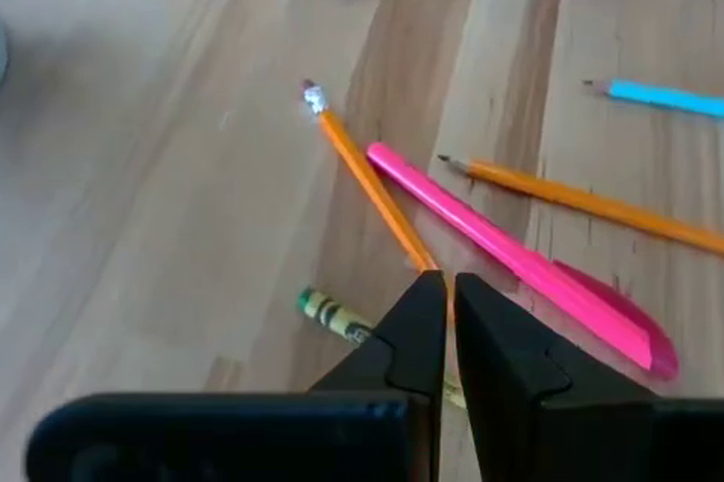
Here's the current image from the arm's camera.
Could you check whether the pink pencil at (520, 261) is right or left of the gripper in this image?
right
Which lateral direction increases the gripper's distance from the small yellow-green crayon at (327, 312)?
right
